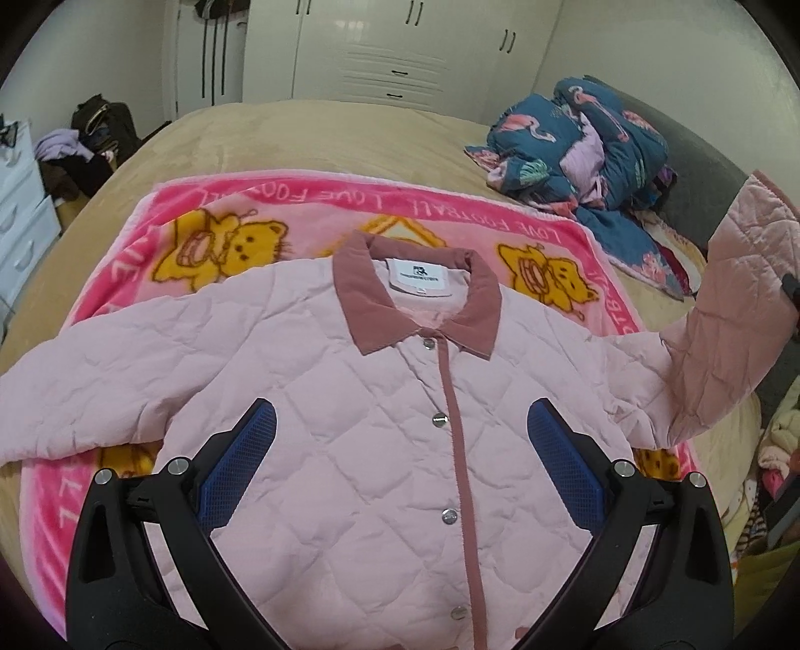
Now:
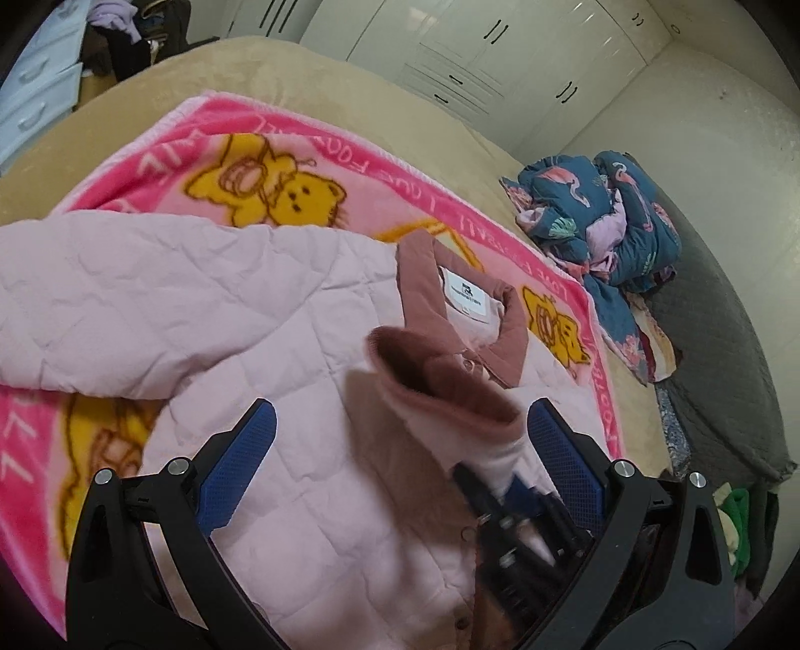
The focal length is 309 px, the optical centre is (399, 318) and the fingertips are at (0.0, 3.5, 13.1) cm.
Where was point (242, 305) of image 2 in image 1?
[199, 353]
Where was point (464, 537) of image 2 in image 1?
[445, 521]
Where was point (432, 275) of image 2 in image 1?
[367, 271]
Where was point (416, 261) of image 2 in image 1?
[348, 264]
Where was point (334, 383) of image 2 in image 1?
[284, 395]
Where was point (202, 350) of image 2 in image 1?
[171, 394]
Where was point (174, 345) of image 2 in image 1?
[152, 396]
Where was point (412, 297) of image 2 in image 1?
[349, 298]
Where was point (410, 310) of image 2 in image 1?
[350, 310]
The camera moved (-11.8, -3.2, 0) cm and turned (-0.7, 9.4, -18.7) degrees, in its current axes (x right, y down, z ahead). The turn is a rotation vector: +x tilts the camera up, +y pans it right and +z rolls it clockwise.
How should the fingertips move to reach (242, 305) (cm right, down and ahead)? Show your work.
In image 1: (199, 353)
Lens distortion: too large to triangulate
Depth by eye ≈ 23.1 cm
Right of the camera ≈ -13.0 cm
Down from the camera ≈ -1.1 cm
Offset = (right, down, depth) − fingertips = (-13.0, -1.1, 23.1) − (0.0, 3.5, 13.1) = (-13.0, -4.6, 10.0) cm
If I closed now, would that point be between the fingertips? no
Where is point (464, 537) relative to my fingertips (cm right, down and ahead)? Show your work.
In image 1: (445, 521)
Lens distortion: too large to triangulate
Depth by eye ≈ 23.3 cm
Right of the camera ≈ 6.1 cm
Down from the camera ≈ 20.6 cm
Offset = (right, down, depth) − fingertips = (6.1, 20.6, 23.3) − (0.0, 3.5, 13.1) = (6.1, 17.1, 10.2) cm
If I closed now, would that point be between the fingertips? no
